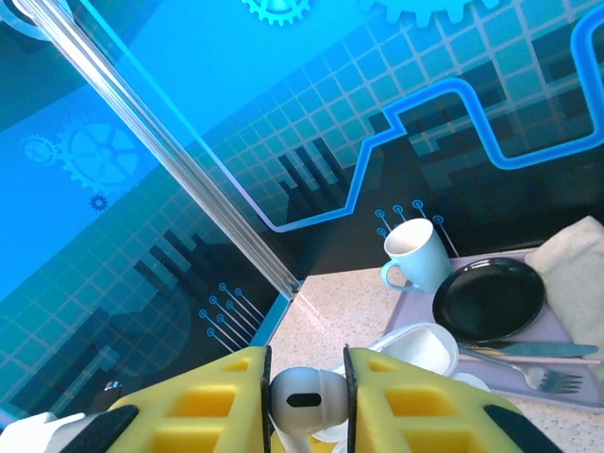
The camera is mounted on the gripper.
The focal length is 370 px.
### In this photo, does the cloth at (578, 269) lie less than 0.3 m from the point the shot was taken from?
No.

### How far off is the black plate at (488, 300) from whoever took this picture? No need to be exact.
0.52 m.

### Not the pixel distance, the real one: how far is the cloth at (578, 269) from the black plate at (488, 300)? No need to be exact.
0.11 m.

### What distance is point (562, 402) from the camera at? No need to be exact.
0.38 m.

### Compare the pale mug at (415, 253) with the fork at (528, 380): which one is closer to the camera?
The fork.

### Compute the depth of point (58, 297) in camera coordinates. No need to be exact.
0.60 m.

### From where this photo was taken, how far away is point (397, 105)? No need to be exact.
0.51 m.

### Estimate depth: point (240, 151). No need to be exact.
0.71 m.

